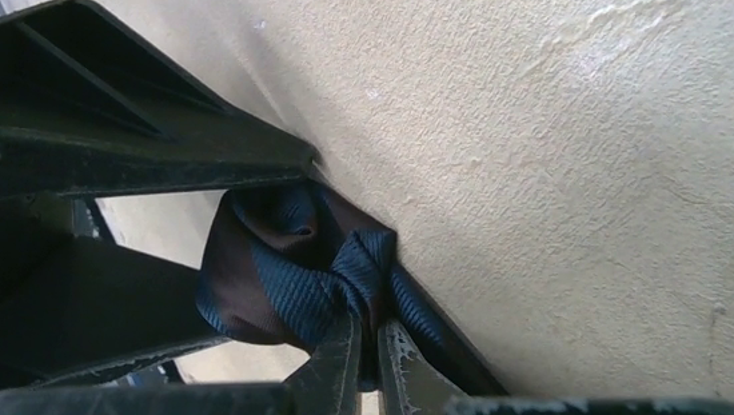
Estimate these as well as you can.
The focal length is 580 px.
Query: From this vantage point, how far off is point (19, 52)? A rough figure will do. Tell me briefly.
Result: 0.15 m.
Query: What is the direct line distance between point (327, 174) and point (83, 19)? A rough figure will do. Tell me briefly.
Result: Roughly 0.08 m in a straight line.
Query: Kindly provide the distance between point (19, 52) and point (68, 104). A rough figure will do. Tell me briefly.
Result: That's roughly 0.02 m.
